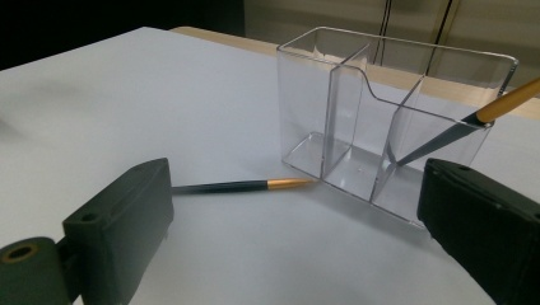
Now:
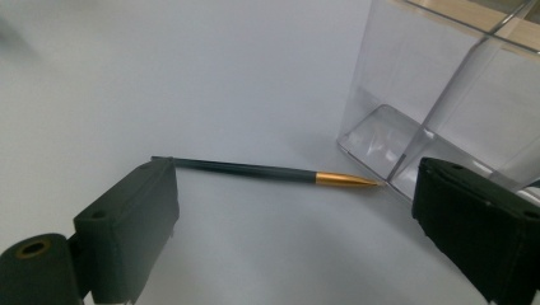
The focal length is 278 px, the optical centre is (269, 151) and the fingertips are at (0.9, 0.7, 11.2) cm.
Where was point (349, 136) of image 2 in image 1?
[290, 155]
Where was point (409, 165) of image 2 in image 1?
[336, 167]
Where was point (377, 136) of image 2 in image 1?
[312, 153]
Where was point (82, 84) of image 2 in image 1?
[67, 149]
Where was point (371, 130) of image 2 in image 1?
[306, 149]
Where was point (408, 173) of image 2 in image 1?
[334, 171]
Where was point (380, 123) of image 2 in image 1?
[312, 144]
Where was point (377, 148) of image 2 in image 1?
[313, 160]
